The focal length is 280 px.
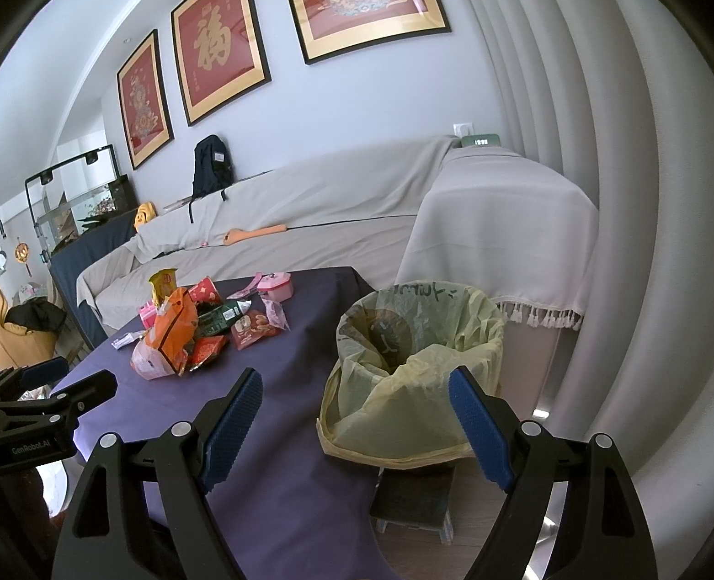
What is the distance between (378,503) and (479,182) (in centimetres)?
53.6

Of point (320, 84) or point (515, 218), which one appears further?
point (320, 84)

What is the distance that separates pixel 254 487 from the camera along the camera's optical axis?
19.9cm

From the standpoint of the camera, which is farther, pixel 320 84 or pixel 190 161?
pixel 190 161

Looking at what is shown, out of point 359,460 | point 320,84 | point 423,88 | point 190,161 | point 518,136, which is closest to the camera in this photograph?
point 359,460

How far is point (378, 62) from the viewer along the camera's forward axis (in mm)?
976

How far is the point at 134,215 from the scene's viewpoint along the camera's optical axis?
1826 millimetres

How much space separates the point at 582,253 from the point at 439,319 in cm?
27.1

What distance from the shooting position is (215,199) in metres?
1.33

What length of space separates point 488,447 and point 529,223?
400 mm

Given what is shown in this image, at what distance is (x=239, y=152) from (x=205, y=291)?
1.26m

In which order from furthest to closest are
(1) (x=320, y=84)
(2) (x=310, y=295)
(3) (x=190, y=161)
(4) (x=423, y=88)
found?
1. (3) (x=190, y=161)
2. (1) (x=320, y=84)
3. (4) (x=423, y=88)
4. (2) (x=310, y=295)

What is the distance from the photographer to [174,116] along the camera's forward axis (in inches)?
54.65

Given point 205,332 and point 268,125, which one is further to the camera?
point 268,125

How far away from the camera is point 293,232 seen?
106.9cm

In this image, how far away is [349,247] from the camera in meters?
0.78

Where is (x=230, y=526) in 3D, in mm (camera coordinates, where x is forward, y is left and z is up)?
(157, 107, -198)

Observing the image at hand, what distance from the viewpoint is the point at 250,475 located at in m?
0.20

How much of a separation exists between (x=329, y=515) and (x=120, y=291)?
1.62m

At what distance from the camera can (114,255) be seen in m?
1.54

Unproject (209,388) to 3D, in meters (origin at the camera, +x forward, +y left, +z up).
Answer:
(0.302, 0.184, -0.121)

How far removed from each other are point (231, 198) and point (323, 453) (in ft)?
4.45

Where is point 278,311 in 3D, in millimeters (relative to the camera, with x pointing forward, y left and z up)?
(411, 117, -32)
